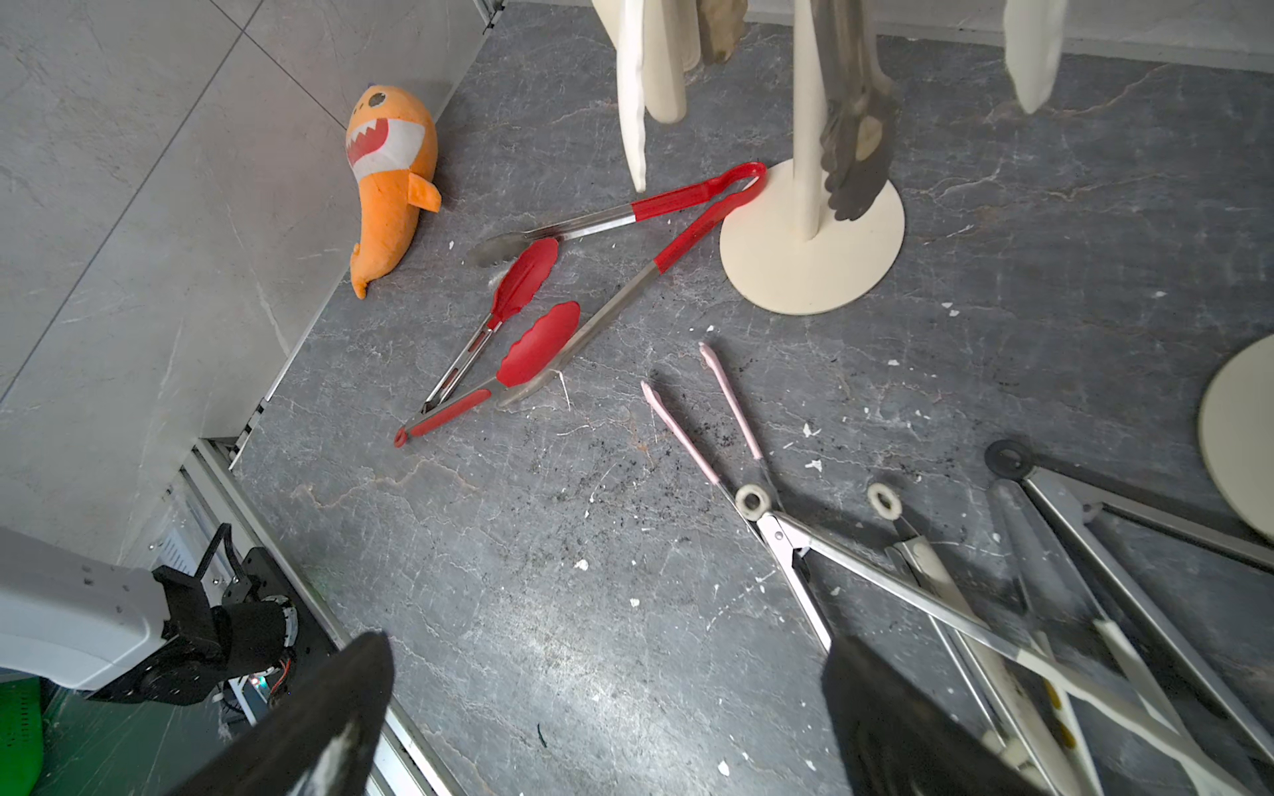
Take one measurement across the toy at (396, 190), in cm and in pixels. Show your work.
Actual span: about 8.4 cm
Endpoints: (359, 192), (436, 189)
Apparent span = sqrt((436 - 359)^2 + (192 - 189)^2) = 77 px
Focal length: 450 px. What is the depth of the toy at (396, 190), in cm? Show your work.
Depth = focal length * actual span / apparent span = 450 * 8.4 / 77 = 49.1 cm
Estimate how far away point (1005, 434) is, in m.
0.292
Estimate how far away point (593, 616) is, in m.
0.357
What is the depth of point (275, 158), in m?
0.548
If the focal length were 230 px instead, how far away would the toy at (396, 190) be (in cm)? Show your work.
Depth = focal length * actual span / apparent span = 230 * 8.4 / 77 = 25.1 cm
